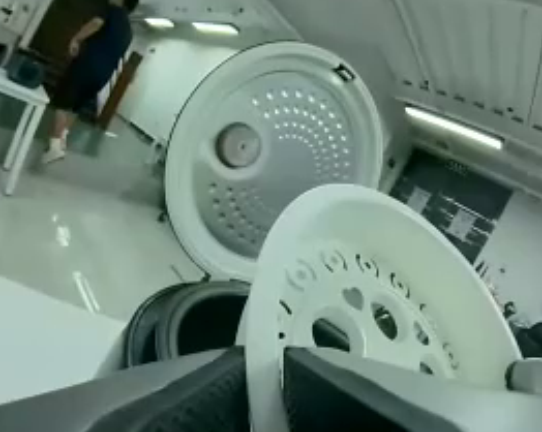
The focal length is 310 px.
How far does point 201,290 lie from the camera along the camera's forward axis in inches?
11.11

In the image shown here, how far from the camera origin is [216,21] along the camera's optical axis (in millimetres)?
4020

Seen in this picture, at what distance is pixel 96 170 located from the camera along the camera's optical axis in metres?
2.869

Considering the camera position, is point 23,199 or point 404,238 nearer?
point 404,238

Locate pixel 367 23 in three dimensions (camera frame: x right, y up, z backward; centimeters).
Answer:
(99.4, 195.6, -279.1)

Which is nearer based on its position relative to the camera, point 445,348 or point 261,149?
point 445,348

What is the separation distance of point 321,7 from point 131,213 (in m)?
2.889

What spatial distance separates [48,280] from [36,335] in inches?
54.43

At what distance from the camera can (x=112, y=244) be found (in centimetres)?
212.6

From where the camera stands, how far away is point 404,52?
2945 millimetres

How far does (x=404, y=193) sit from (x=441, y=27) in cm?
292.9

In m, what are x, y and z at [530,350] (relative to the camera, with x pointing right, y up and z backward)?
(1.955, -1.045, -1.893)

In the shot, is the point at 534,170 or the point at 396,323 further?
the point at 534,170

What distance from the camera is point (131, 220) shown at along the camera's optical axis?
8.774 feet

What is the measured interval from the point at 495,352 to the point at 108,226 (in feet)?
8.500

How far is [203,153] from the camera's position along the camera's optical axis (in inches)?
10.85

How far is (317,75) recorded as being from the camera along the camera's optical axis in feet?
0.986

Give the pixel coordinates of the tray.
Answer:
(379,309)
